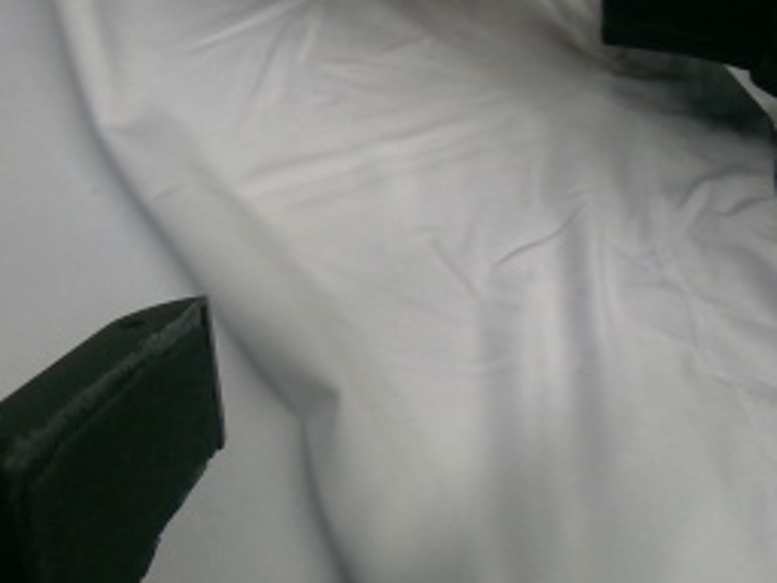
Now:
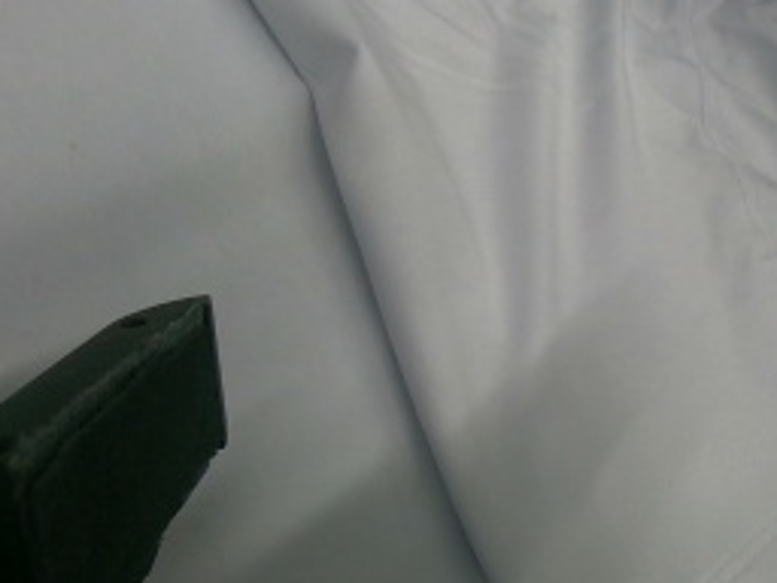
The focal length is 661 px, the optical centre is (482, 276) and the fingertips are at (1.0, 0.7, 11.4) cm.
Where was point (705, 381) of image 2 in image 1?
out of view
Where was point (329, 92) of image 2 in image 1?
[318, 434]
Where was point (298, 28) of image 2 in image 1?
[286, 369]
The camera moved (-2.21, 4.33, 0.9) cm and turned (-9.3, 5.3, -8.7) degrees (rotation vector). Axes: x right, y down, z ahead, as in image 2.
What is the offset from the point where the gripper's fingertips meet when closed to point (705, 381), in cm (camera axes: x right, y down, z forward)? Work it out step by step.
In image 1: out of view, so can't triangulate
Depth ≈ 15.8 cm
Right of the camera = (x − centre x) × depth ÷ focal length = (705 − 482) × 15.8 ÷ 661 = 5.3 cm
Down from the camera = (y − centre y) × depth ÷ focal length = (381 − 276) × 15.8 ÷ 661 = 2.5 cm
From the fingertips = (right, down, depth) − fingertips = (5.3, 2.5, 15.8) − (1.0, 0.7, 11.4) = (4.3, 1.8, 4.4) cm
Would closing now pinch that exact spot? no
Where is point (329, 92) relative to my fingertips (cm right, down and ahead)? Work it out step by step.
In image 1: (318, 434)
Lens distortion: small
Corrected for the turn = (318, 434) rotated by (9.3, -5.3, 8.7) degrees = (242, 296)
Shift in y = 296 − 92 = 204 px
Pixels from centre = 296 − 276 = 20 px
Depth = (focal length × move down − pixels from centre × move ahead) ÷ shift = (661 × 4.33 − 20 × 0.9) ÷ 204 = (2862.13 − 18) ÷ 204 = 2844.13 ÷ 204 = 13.9 cm
Right of the camera = (x − centre x) × depth ÷ focal length = (329 − 482) × 13.9 ÷ 661 = -3.2 cm
Down from the camera = (y − centre y) × depth ÷ focal length = (92 − 276) × 13.9 ÷ 661 = -3.9 cm
From the fingertips = (right, down, depth) − fingertips = (-3.2, -3.9, 13.9) − (1.0, 0.7, 11.4) = (-4.2, -4.6, 2.5) cm
Would closing now pinch that exact spot? no
